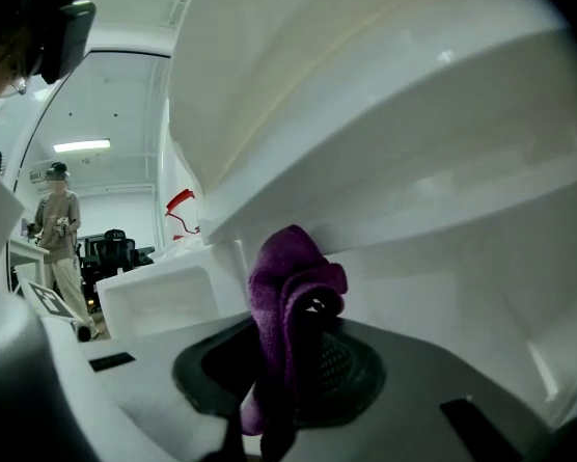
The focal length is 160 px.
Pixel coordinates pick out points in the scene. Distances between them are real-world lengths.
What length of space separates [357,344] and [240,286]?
0.104 m

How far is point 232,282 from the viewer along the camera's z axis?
0.131m

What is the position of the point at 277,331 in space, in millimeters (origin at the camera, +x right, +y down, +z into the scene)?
(-6, 57, 79)

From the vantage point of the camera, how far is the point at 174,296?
0.564 ft

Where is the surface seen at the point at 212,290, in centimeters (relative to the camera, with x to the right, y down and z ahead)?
(-7.1, 5.6, 13.3)

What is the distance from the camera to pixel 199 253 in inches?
5.29

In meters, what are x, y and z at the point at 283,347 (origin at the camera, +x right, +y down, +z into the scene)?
(-0.002, 0.067, 0.078)

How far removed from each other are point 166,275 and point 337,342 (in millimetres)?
186

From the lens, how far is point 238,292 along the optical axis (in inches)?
5.13

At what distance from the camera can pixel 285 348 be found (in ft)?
0.253

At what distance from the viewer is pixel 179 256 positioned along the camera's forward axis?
0.138 m

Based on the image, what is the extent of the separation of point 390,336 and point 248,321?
0.074m

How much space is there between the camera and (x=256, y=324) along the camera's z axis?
8.1cm

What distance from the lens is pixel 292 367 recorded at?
7.2 cm

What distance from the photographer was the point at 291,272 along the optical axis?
9.1 centimetres
